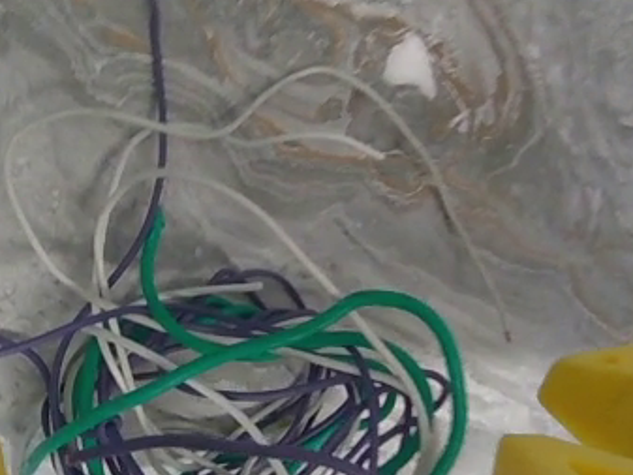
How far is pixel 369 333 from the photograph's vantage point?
19.4cm

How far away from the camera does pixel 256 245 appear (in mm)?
201

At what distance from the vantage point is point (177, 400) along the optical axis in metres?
0.19

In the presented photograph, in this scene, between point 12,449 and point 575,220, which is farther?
point 575,220

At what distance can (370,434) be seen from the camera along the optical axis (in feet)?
0.66

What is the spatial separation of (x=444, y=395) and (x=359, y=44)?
0.11 metres

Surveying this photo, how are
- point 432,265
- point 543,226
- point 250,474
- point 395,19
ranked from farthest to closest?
point 543,226 → point 432,265 → point 395,19 → point 250,474

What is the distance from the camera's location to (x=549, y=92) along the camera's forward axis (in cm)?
26.5

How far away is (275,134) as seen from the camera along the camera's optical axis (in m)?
0.20

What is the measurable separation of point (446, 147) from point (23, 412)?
0.484ft

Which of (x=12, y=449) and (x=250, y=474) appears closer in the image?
(x=12, y=449)

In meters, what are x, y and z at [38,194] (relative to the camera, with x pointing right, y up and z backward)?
(-0.064, 0.010, -0.164)

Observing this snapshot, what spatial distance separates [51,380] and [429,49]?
14.7 centimetres

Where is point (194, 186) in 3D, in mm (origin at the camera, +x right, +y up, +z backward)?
(-32, 13, -188)

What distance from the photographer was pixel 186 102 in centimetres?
18.3

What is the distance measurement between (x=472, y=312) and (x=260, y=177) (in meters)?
0.10

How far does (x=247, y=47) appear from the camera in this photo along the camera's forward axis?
19.2 cm

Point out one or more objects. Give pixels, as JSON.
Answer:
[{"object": "cables", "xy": [239, 442]}]
